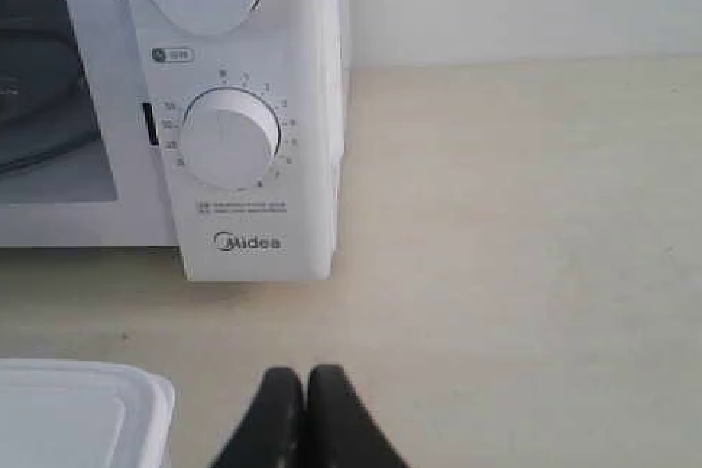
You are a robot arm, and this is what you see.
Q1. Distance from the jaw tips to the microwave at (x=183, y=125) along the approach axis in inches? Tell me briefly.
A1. 9.0 inches from the fingertips.

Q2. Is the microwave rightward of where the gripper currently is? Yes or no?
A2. no

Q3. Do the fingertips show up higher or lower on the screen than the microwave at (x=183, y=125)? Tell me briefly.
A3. The fingertips are lower in the frame.

